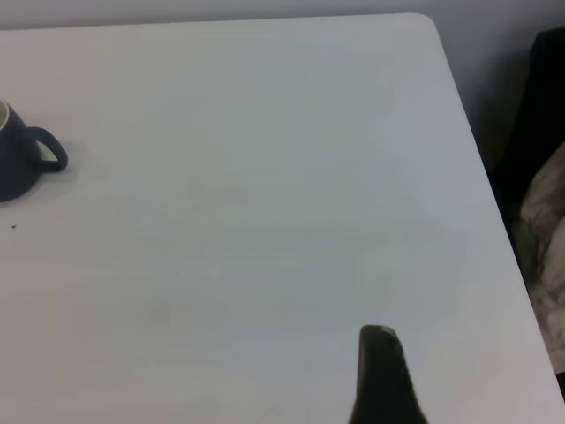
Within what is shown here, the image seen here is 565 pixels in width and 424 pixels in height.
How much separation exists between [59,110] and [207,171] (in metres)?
0.21

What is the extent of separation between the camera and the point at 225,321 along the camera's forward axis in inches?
20.02

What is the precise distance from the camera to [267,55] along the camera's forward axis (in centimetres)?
71.3

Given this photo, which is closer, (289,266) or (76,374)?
(76,374)

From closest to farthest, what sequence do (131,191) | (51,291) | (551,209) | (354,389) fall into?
(354,389) → (51,291) → (131,191) → (551,209)

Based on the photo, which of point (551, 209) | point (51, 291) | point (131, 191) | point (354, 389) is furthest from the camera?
point (551, 209)

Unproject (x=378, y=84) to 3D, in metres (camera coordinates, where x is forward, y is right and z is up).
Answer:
(0.681, 0.127, 0.167)

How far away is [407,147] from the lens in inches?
24.55

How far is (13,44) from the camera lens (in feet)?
2.39

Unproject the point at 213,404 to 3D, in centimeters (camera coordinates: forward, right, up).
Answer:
(46.7, -5.6, -16.2)

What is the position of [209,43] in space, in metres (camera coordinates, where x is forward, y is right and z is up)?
(0.727, -0.091, 0.233)

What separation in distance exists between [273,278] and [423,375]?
164mm

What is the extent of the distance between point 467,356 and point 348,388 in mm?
113

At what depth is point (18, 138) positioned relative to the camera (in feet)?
1.78

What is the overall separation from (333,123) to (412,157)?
103 mm

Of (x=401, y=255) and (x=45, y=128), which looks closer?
(x=401, y=255)

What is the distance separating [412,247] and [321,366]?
0.16 metres

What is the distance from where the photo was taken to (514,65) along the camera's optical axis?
912 millimetres

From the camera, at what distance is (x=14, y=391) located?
0.47 meters

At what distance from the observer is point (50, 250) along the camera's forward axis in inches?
21.77

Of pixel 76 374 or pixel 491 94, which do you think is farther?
pixel 491 94

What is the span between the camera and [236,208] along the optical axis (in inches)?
22.83

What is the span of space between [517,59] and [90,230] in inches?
29.00
